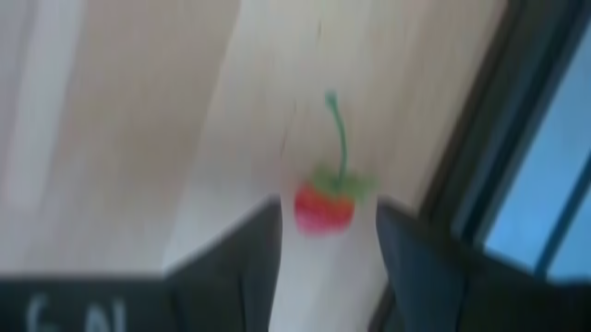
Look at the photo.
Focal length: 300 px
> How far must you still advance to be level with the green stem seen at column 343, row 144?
2.7 centimeters
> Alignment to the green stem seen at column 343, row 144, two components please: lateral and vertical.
0.9 centimeters to the right; 2.0 centimeters up
